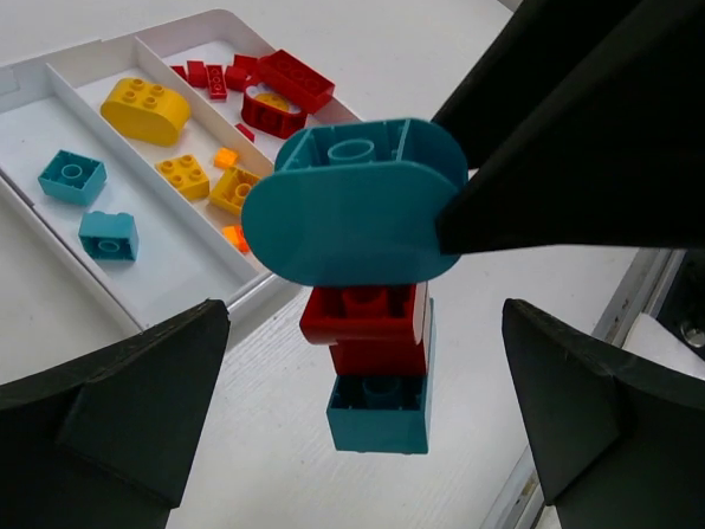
lateral correction for the teal lego @ (x=348, y=205) (centimeters; use signs: + is right): -0.2
end effector to the red lego @ (x=288, y=75) axial (centimeters): 31.9
the red lego @ (x=288, y=75) left-right relation to gripper: left
Euclidean distance to the white tray @ (x=51, y=95) from fingertips (centimeters): 39.8
